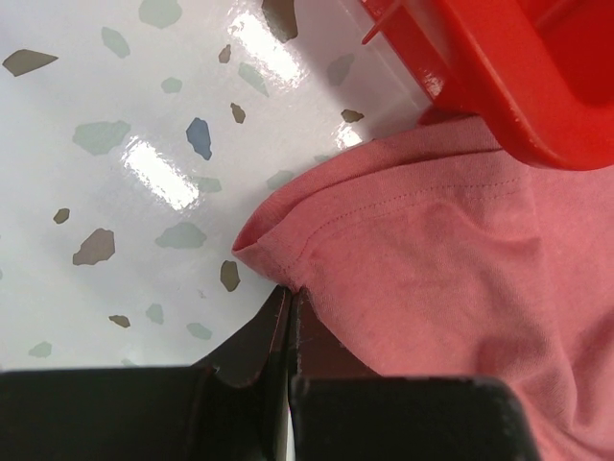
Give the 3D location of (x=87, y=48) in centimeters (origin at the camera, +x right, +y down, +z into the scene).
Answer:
(-8.3, -6.8, 13.5)

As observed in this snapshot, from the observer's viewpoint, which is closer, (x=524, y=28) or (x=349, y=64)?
(x=524, y=28)

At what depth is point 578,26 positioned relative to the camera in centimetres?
12.3

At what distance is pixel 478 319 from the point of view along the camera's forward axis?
0.168 meters

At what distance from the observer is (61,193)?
146 millimetres

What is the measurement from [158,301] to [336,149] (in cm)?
9.9

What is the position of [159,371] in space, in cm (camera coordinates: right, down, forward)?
(-1.4, 1.2, 3.4)

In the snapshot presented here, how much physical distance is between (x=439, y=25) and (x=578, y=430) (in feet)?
0.675

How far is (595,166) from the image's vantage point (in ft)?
0.268

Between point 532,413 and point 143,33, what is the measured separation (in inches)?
9.36

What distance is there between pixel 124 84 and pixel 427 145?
0.392 feet

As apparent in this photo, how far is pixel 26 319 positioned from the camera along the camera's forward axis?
156 mm

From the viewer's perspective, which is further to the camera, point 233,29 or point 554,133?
point 233,29

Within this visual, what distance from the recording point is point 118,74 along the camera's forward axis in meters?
0.138

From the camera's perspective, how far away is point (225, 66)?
0.141 meters

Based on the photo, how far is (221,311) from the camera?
0.536 ft

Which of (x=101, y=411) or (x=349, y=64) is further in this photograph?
(x=349, y=64)

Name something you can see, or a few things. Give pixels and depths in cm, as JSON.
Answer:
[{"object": "shirt", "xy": [432, 251], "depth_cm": 15.8}]
